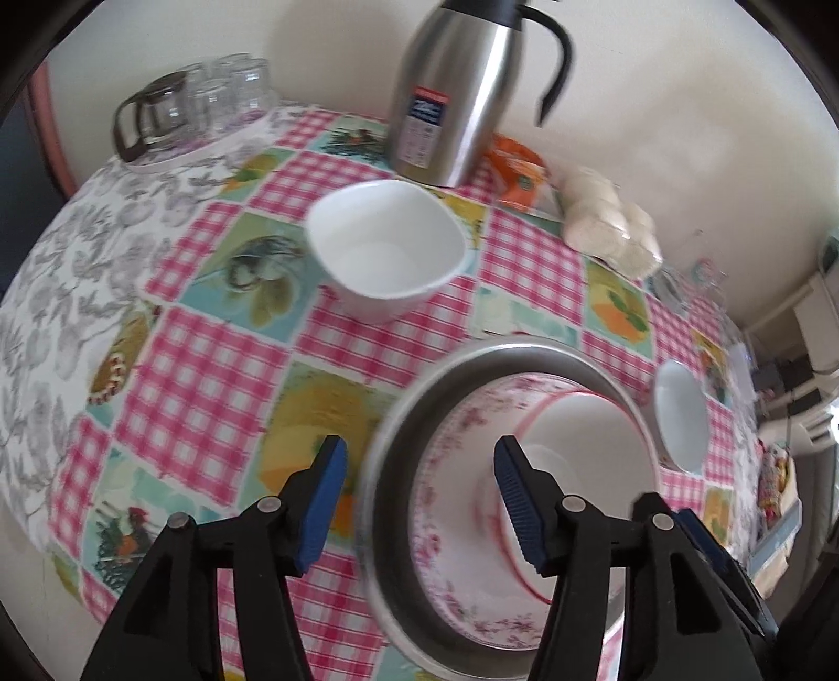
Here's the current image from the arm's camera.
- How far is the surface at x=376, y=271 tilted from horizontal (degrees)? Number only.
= 2
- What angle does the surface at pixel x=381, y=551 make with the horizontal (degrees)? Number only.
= 15
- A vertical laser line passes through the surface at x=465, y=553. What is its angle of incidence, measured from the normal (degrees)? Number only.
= 5
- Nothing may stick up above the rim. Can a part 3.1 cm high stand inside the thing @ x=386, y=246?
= yes
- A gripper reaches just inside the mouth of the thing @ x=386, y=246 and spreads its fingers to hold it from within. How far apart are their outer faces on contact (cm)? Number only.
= 10.7
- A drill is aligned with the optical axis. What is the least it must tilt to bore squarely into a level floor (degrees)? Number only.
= 29
